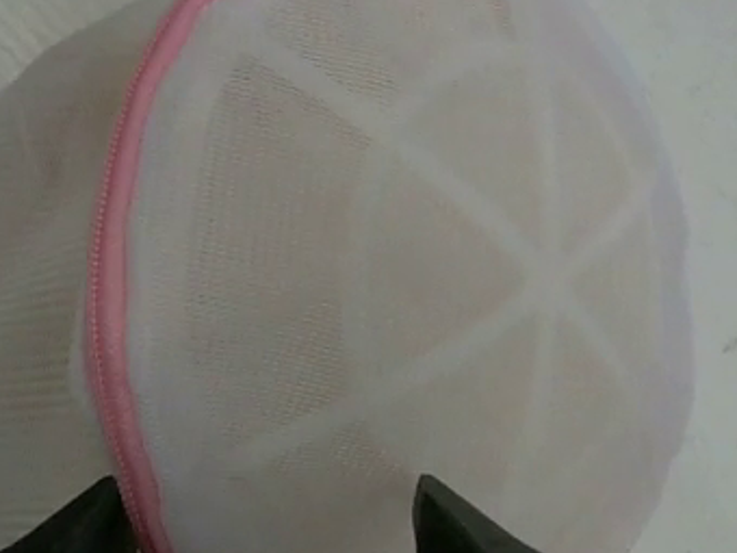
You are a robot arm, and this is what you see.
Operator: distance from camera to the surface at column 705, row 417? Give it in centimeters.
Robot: 31.9
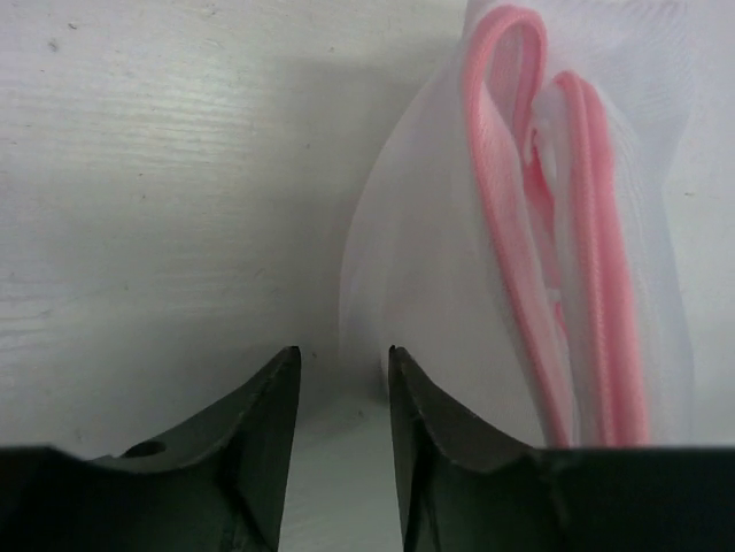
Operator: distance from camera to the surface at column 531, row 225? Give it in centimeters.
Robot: 19.1
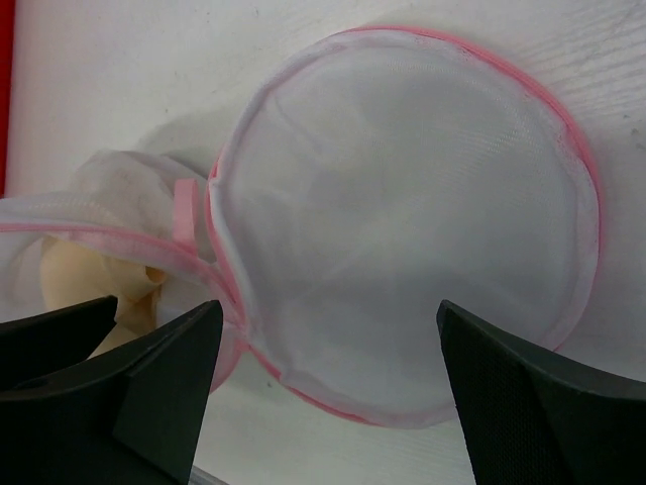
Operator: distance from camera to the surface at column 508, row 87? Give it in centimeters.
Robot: 13.7
